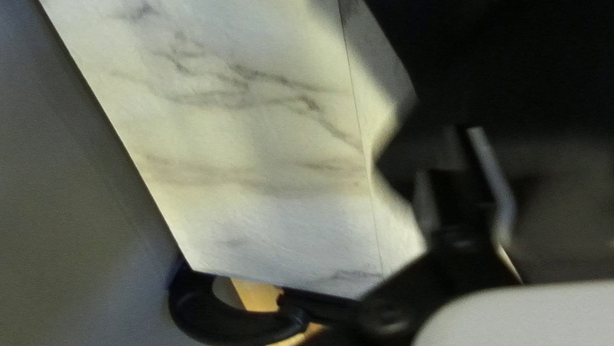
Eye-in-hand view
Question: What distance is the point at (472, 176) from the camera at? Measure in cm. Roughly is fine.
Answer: around 12 centimetres

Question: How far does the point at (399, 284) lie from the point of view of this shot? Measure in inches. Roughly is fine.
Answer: around 4 inches

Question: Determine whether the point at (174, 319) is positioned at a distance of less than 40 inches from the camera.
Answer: yes

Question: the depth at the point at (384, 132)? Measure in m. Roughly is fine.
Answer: around 0.27 metres

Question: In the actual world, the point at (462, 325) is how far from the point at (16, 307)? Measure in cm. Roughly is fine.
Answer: around 30 centimetres

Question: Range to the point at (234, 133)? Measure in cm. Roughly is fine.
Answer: around 31 centimetres

